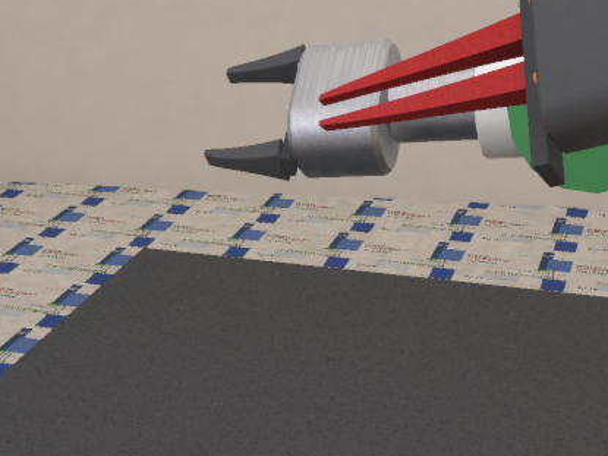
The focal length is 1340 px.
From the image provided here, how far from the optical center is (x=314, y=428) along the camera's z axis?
1.03m

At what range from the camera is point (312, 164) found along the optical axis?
0.81m

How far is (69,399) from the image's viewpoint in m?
1.07

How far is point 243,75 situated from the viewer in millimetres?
869

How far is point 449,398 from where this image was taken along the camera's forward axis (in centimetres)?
108.0

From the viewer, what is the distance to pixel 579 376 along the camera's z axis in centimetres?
111.7
